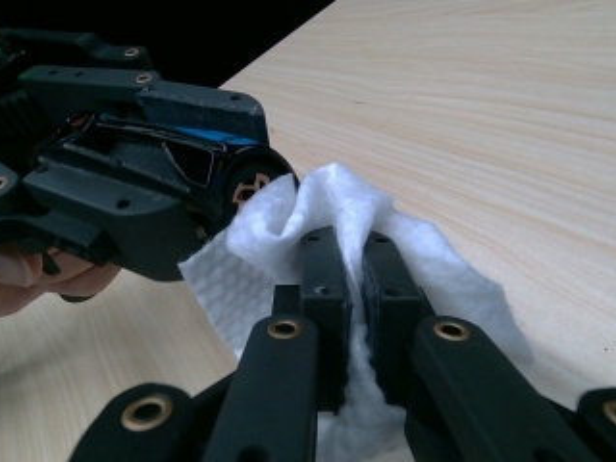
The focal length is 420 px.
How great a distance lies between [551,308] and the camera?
170 mm

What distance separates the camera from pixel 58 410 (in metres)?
0.237

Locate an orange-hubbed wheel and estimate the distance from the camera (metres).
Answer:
[249, 193], 0.098 metres

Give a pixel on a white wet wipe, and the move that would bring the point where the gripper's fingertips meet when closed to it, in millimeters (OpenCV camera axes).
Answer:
(328, 206), offset (-2, -13, 0)

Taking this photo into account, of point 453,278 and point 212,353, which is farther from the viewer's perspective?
point 212,353

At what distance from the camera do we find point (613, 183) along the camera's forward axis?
0.197 metres

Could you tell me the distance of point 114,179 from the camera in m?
0.091

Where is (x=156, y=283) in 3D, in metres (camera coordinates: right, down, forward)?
(-0.102, 0.036, 0.282)

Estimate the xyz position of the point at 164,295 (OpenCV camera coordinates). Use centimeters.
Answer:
(-9.3, 4.2, 27.0)

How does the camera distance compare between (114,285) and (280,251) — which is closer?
(280,251)

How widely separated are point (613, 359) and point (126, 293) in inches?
10.78

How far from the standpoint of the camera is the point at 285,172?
0.322 feet

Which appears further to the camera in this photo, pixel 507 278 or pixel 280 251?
pixel 507 278

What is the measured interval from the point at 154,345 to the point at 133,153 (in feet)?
0.554

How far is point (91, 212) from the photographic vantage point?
3.49 inches

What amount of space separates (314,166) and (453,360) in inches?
9.92

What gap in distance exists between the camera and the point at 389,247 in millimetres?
93

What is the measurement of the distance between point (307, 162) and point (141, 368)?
177mm

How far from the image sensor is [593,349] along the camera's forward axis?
0.504 ft
